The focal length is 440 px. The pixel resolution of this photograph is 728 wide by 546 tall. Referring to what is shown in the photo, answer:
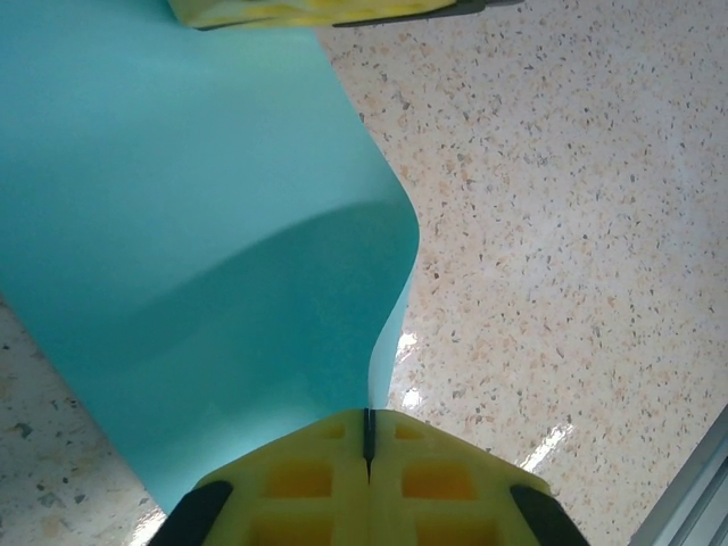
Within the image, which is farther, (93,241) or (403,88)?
(403,88)

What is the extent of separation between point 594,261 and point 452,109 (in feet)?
0.323

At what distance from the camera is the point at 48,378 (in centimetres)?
10.3

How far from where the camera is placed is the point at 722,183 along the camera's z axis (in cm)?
25.6

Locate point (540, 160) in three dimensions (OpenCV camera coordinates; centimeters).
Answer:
(7.3, -4.6, 18.3)

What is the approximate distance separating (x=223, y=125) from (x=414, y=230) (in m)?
0.069

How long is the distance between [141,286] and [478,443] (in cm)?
12.9

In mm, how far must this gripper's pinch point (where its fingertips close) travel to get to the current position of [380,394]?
53

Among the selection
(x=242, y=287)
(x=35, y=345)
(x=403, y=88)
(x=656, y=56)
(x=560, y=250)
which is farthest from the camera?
(x=656, y=56)

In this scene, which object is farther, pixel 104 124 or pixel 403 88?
pixel 403 88

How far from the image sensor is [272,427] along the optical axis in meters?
0.128

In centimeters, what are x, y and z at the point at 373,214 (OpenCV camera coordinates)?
(0.3, -1.9, 14.5)

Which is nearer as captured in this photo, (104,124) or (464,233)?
(104,124)

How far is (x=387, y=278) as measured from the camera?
14.7 centimetres

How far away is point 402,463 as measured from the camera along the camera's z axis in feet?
0.225

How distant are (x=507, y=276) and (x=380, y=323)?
0.060m

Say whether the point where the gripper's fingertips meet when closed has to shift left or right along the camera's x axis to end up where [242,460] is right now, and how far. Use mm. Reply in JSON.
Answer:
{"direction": "left", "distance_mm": 20}

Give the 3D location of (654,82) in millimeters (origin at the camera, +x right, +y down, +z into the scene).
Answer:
(148, -96, 222)

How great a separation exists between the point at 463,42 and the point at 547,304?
0.108m

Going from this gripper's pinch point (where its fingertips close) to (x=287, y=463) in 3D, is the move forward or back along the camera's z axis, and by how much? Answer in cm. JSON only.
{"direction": "back", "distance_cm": 2.4}

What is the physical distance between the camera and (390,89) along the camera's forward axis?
0.148 m

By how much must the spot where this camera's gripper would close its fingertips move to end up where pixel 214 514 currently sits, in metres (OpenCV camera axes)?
(-0.020, -0.003, -0.037)

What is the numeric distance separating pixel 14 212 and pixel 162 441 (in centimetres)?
6.5

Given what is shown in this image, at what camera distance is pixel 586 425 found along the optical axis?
0.197m

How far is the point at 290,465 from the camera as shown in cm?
7.0

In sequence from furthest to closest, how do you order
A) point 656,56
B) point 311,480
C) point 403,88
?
point 656,56 > point 403,88 > point 311,480

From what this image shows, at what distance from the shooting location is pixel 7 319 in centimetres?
9.9
